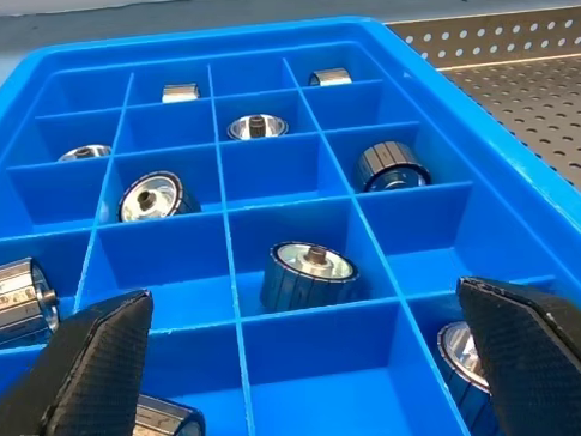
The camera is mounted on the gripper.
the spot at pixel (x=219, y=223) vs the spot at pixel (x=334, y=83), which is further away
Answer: The spot at pixel (x=334, y=83).
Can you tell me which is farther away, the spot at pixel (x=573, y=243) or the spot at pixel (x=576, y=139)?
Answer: The spot at pixel (x=576, y=139).
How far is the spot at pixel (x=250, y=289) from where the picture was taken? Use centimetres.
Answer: 19.9 centimetres.
